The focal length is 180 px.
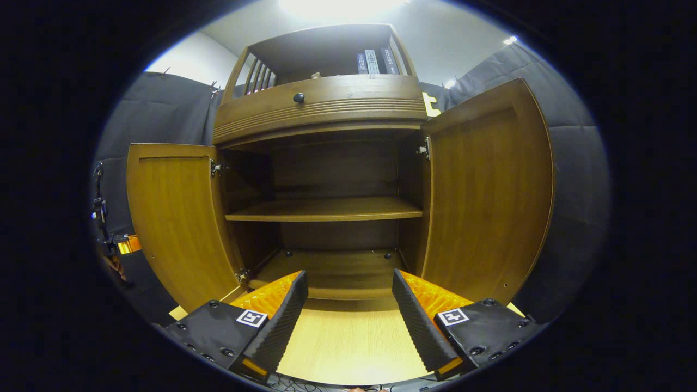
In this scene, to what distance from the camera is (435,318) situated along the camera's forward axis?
0.065m

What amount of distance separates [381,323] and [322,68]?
1146mm

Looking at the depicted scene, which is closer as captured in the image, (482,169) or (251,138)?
(482,169)

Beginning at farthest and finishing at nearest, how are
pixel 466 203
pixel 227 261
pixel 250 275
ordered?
1. pixel 250 275
2. pixel 227 261
3. pixel 466 203

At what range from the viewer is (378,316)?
1.427ft

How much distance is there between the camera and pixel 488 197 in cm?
16.9

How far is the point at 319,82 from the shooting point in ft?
1.051

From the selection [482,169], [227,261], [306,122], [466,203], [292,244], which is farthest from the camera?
[292,244]

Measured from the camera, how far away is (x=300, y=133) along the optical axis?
0.351m

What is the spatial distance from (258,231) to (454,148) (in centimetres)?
68.5

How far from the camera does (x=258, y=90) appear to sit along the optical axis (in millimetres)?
518

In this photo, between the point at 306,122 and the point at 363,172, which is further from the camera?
the point at 363,172

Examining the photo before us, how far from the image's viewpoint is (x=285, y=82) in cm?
60.8

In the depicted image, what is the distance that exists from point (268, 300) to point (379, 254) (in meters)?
0.687

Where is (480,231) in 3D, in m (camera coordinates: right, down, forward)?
(0.177, 0.047, 0.185)

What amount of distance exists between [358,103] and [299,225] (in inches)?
24.73

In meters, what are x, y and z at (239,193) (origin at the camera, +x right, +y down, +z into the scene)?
(-0.369, -0.028, 0.503)

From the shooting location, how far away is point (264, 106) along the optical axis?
334 mm

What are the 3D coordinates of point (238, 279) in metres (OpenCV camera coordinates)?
(-0.366, 0.297, 0.435)

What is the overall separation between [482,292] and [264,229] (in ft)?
2.412

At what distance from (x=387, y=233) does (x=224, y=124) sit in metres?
0.776

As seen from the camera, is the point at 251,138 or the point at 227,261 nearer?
the point at 251,138

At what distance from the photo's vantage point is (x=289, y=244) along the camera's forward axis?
791 mm
